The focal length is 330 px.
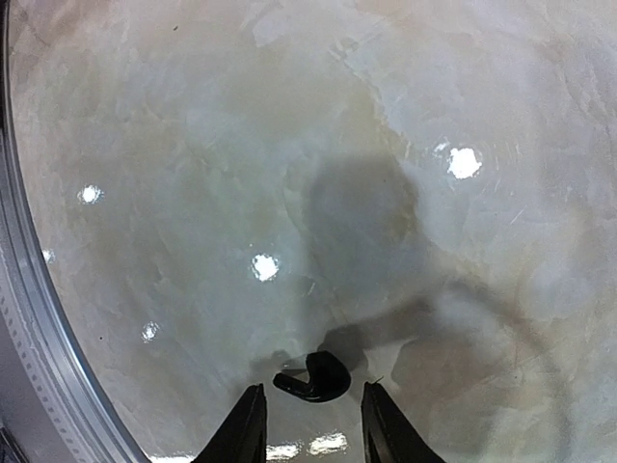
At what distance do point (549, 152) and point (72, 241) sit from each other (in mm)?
228

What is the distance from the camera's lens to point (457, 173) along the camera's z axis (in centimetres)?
9.5

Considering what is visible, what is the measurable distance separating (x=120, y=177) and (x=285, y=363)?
11.3 centimetres

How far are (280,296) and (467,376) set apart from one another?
7.4cm

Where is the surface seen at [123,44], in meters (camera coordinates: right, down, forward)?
(-0.096, -0.095, 0.132)

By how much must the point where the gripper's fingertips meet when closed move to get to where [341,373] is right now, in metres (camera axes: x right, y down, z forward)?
(0.010, -0.002, 0.015)

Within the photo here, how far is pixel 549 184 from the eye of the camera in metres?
0.09

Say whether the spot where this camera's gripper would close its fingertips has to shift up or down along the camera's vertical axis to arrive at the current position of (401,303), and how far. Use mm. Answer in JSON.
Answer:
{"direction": "up", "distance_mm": 28}

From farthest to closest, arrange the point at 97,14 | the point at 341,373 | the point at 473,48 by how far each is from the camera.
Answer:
1. the point at 97,14
2. the point at 341,373
3. the point at 473,48

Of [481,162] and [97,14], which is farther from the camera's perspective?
[97,14]

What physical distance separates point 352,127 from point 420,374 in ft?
0.29

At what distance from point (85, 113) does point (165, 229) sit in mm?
90

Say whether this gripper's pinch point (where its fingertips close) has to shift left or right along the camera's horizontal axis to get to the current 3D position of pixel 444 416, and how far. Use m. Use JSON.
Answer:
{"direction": "right", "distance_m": 0.049}

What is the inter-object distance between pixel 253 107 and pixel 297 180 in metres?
0.03

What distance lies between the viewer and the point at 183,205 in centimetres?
12.7

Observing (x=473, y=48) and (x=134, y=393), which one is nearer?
(x=473, y=48)

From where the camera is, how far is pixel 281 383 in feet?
0.39

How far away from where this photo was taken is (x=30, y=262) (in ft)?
0.59

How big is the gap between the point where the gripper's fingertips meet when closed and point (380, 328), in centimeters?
3.3

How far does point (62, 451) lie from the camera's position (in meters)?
0.22

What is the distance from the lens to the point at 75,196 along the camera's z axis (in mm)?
152

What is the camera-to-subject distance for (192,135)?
123 millimetres

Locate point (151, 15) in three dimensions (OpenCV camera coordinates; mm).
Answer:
(-78, -106, 126)

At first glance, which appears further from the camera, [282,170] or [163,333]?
[163,333]

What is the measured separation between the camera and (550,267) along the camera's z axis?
0.09 meters

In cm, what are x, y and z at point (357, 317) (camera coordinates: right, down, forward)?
(1.6, 3.0, 11.0)

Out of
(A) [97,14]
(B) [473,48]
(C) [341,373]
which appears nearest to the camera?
(B) [473,48]
